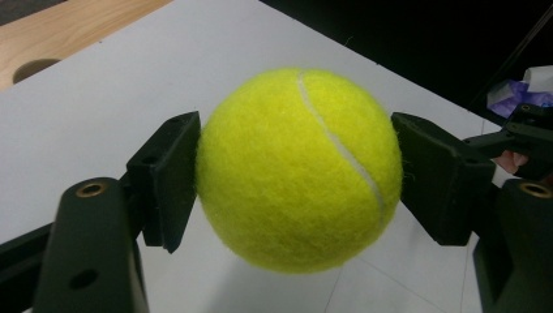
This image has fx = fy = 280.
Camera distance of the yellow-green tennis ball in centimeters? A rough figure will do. 8cm.
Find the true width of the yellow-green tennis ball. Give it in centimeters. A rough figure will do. I'd estimate 7cm.
